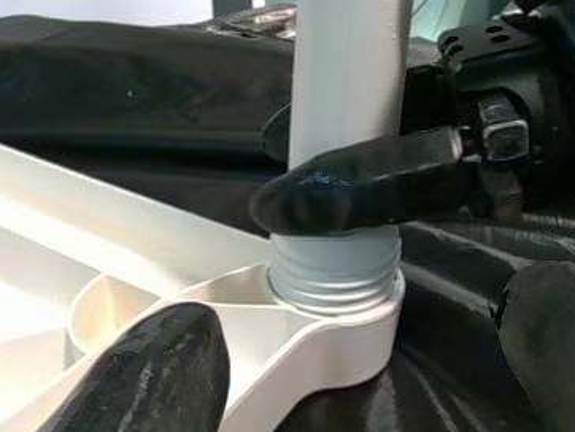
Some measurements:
The distance between the lens and the point at (137, 331) is 9 centimeters.
The nearer to the camera, of the point at (48, 216) and the threaded socket seen at (335, 280), is the threaded socket seen at (335, 280).
Looking at the point at (118, 183) and the point at (450, 410), the one further back is the point at (118, 183).
The point at (108, 127) sits 39 centimeters from the camera.
The point at (377, 153) sits 19 centimeters from the camera.
The point at (475, 146) is at a depth of 19 centimeters.
Straight-line distance, the point at (377, 153) to the threaded socket seen at (335, 280): 5 centimeters.
